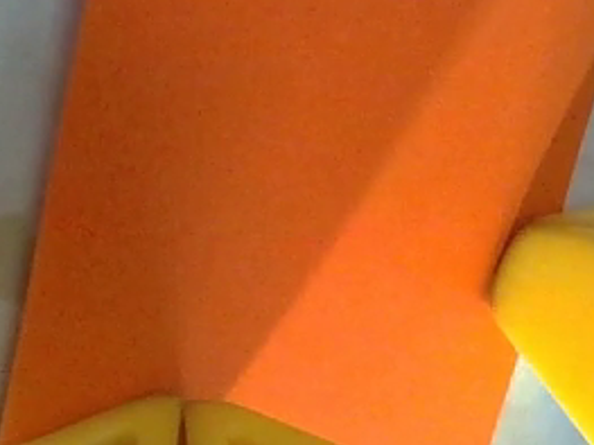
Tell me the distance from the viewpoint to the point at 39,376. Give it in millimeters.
80 millimeters.
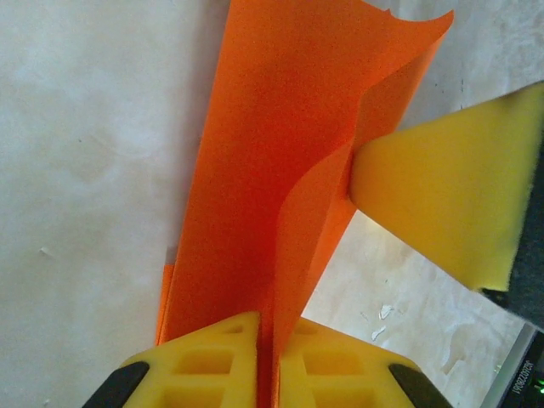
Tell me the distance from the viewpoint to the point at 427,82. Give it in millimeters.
162 millimeters.
